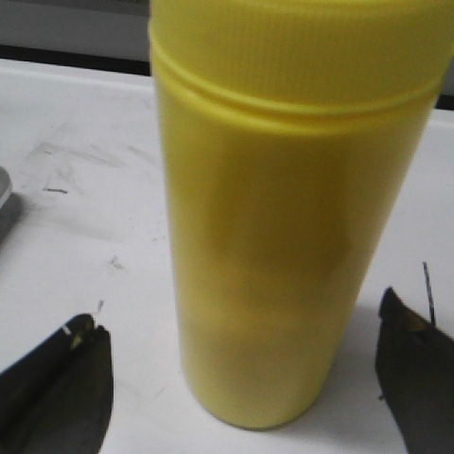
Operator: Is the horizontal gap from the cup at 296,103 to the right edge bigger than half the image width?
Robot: no
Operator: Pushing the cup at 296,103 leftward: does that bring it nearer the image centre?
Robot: yes
